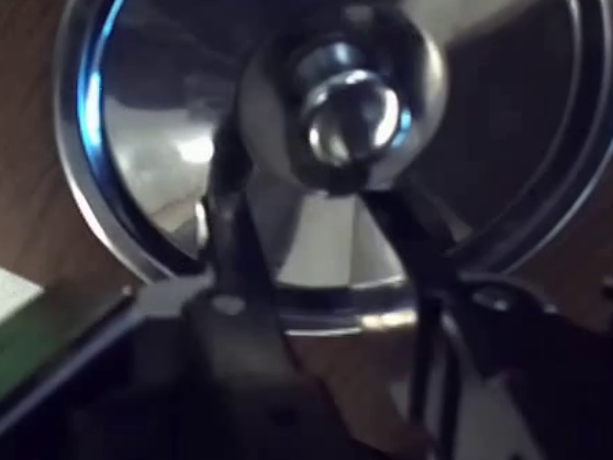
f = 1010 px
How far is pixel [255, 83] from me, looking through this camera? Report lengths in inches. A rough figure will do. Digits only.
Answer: 7
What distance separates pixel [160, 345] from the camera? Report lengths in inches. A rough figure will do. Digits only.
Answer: 5
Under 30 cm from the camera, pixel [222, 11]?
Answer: yep
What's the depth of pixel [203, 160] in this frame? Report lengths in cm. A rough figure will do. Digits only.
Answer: 17
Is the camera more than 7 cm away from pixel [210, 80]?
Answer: yep
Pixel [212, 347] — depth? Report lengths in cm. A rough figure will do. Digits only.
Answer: 12
